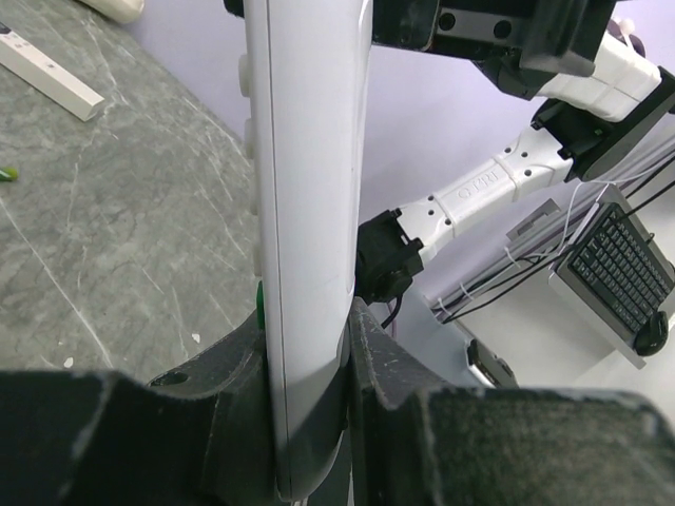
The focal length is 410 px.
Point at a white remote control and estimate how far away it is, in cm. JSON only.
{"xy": [19, 55], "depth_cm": 40.4}
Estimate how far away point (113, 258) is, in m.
0.357
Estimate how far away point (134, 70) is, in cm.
59.9
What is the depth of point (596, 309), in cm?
73.4
